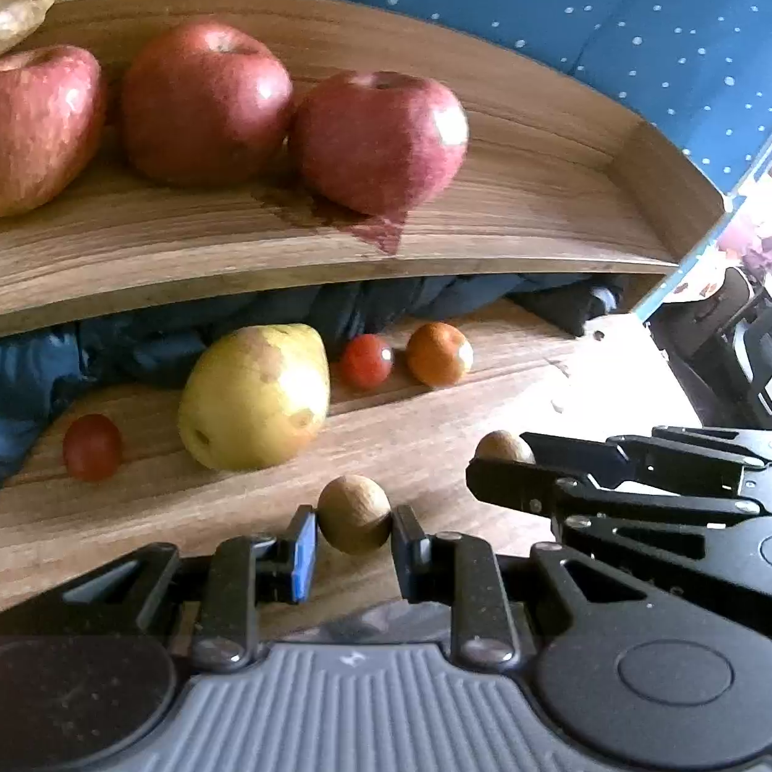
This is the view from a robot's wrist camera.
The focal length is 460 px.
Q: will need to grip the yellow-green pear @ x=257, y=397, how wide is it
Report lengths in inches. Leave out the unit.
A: 2.1
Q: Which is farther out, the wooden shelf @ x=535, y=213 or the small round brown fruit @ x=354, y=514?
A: wooden shelf
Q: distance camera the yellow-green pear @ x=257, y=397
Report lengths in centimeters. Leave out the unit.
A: 14.5
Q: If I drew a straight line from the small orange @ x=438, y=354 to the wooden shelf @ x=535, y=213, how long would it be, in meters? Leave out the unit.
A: 0.106
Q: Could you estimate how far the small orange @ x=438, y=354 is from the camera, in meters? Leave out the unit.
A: 0.212
